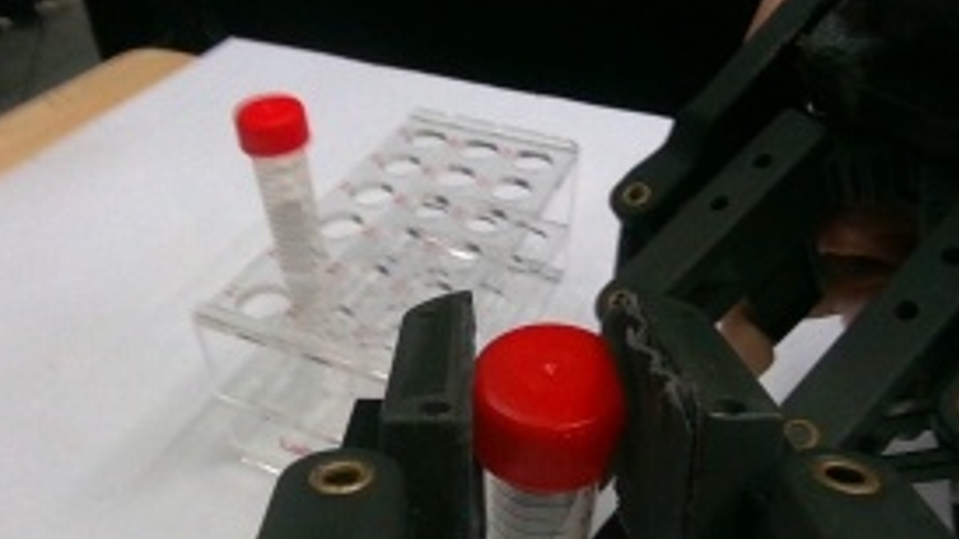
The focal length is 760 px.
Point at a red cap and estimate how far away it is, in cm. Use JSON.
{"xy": [551, 400], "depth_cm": 8.4}
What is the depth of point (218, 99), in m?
0.51
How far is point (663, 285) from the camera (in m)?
0.13
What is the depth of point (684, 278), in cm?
13.4
